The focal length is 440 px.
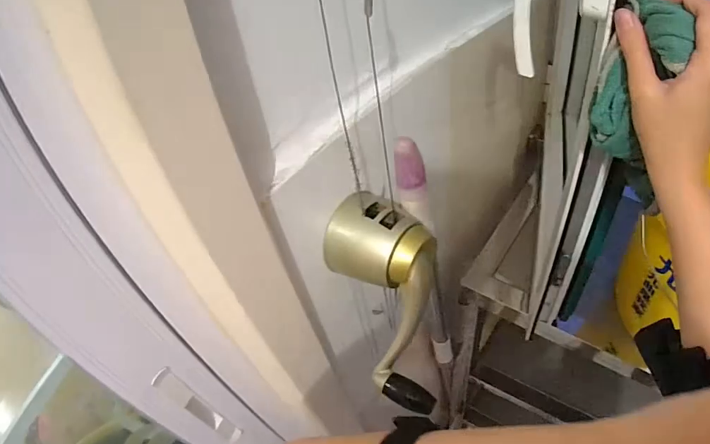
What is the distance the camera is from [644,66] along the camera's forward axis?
0.217 meters

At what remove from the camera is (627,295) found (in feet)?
1.754

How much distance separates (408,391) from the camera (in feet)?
1.267

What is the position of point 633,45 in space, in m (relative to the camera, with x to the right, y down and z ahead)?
(0.171, -0.123, 0.222)

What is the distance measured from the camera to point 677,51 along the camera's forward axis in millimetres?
190

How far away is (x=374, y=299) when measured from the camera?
1.708 feet

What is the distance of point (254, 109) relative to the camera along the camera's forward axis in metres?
0.296

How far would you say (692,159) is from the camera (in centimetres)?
20.7

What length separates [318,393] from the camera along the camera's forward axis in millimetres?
474

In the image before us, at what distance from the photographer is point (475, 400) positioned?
1.109 metres
